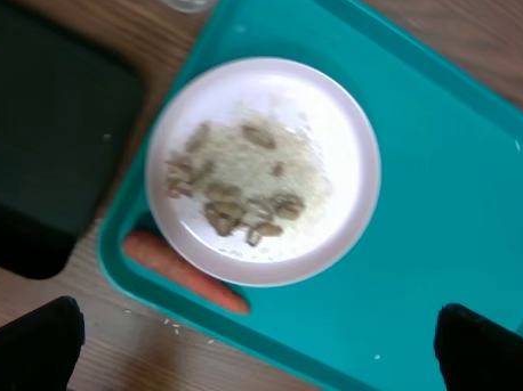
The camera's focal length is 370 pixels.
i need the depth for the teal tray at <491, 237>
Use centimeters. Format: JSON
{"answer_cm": 34.2}
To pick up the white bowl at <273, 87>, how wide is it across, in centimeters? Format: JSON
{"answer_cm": 18.7}
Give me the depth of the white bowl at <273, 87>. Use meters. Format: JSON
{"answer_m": 0.294}
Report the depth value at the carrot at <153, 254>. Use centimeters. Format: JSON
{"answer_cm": 29.9}
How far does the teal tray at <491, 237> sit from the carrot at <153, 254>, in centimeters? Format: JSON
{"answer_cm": 30.4}
